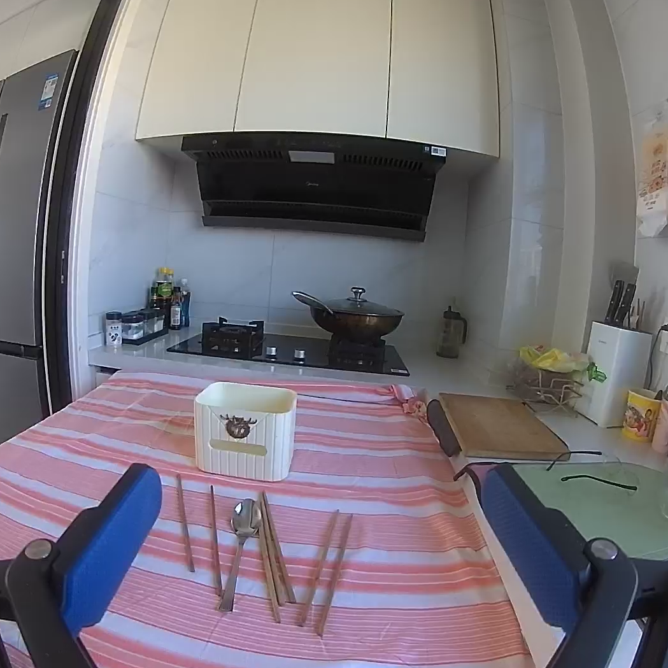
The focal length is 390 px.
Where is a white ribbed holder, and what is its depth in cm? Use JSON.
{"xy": [243, 425], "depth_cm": 59.8}
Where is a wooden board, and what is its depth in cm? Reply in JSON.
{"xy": [491, 427], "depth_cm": 70.7}
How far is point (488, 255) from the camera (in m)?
1.201
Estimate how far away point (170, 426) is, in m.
0.766
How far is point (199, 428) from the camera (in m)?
0.609
